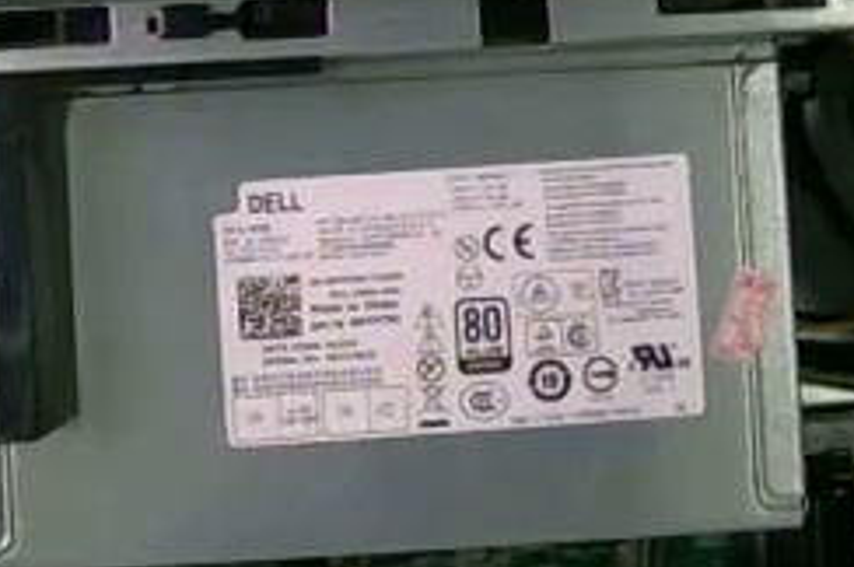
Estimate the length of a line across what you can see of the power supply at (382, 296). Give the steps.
Real span ≈ 7.7 cm
Endpoints: (370, 67), (397, 546)
Apparent span = √((397 - 370)² + (546 - 67)²) = 480 px
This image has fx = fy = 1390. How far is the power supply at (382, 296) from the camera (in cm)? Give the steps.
Distance from the camera = focal length · real span / apparent span = 1390 · 7.7 / 480 = 22.3 cm
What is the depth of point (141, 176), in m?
0.223
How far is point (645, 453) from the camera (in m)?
0.224
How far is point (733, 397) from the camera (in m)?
0.224
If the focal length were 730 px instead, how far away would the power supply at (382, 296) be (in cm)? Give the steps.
Distance from the camera = focal length · real span / apparent span = 730 · 7.7 / 480 = 11.7 cm
